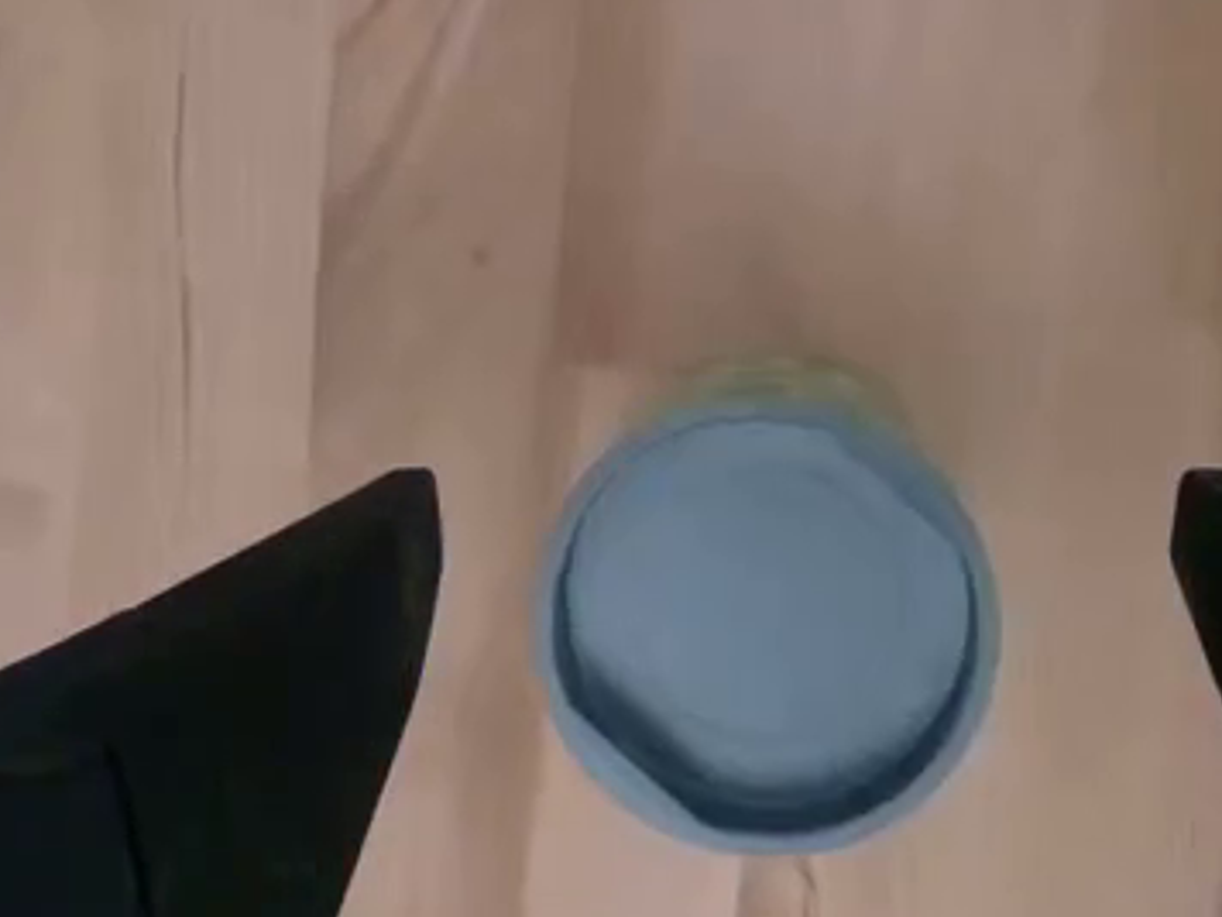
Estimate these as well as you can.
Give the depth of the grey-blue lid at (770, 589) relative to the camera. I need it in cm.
15.6 cm
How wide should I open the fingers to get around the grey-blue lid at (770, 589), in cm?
6.2 cm
